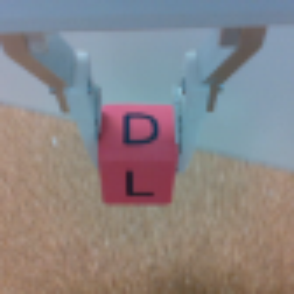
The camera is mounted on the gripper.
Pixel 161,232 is 0.000 meters above the work surface.
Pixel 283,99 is 0.069 meters above the work surface.
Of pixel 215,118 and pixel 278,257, pixel 278,257 is lower.
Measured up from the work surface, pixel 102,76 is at 0.045 meters.
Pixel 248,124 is 0.037 meters above the work surface.
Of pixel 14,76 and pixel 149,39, pixel 149,39 is higher.
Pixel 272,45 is 0.114 meters above the work surface.
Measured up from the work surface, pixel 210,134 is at 0.017 meters.
